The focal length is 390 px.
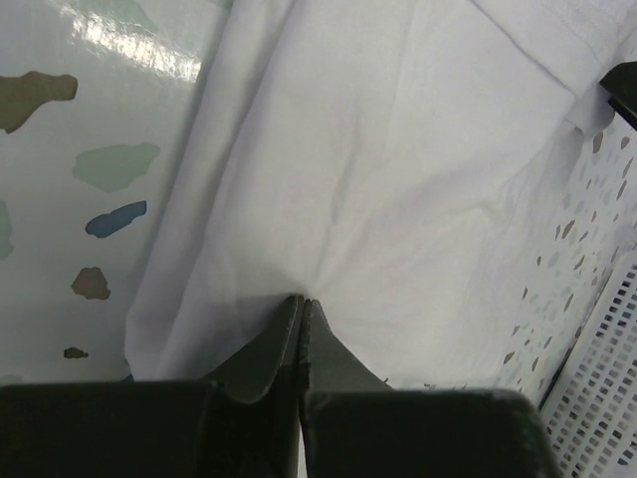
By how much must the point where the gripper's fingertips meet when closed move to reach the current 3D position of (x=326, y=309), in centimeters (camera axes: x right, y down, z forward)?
(0.9, 0.3, 1.2)

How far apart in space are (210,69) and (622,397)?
19.28 inches

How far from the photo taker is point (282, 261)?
13.7 cm

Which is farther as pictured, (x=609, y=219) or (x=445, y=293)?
(x=609, y=219)

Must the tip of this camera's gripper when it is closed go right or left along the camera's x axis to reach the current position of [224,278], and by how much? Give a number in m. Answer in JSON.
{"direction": "left", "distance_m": 0.024}

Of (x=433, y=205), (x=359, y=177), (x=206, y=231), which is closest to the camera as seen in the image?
(x=206, y=231)

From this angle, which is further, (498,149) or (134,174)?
(498,149)

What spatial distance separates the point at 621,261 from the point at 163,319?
0.502m

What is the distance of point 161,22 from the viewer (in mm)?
95

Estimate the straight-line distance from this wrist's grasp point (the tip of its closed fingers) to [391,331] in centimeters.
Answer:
6.4

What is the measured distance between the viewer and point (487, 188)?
197 mm

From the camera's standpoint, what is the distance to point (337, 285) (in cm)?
16.0

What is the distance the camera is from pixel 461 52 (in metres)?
0.163

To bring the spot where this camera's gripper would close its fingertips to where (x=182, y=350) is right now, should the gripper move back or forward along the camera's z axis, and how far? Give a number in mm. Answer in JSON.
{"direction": "back", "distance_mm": 22}

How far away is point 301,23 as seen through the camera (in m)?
0.113

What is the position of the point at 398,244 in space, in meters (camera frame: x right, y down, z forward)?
(0.033, 0.001, 0.174)

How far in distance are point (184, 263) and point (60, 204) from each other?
0.119 feet

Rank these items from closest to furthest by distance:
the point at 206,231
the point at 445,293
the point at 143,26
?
the point at 143,26 < the point at 206,231 < the point at 445,293

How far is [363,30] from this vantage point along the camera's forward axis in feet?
0.418

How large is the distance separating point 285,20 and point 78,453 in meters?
0.116

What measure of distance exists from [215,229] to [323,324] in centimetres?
4.4

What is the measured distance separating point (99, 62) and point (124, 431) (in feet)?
0.296

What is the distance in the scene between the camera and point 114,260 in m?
0.108

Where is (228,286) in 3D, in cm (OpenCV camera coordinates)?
(-3.2, 1.4, 12.8)

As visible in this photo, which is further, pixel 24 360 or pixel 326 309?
pixel 326 309

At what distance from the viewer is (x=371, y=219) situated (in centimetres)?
15.8

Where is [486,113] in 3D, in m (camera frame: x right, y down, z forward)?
(0.077, -0.061, 0.183)
